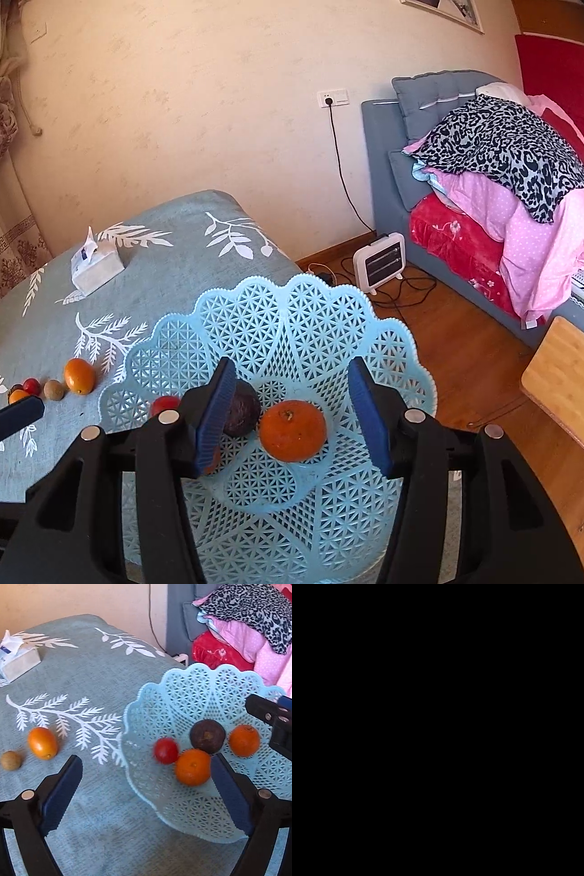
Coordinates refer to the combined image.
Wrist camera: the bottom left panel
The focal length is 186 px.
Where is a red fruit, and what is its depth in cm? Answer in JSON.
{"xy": [165, 750], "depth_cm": 18.3}
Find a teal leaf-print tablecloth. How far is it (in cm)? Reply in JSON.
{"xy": [94, 676], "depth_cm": 32.4}
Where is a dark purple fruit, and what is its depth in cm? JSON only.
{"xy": [207, 736], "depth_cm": 19.6}
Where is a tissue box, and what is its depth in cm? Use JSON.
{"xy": [14, 659], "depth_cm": 30.0}
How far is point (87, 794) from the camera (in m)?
0.174
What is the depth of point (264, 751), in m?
0.196
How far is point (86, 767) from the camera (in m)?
0.199
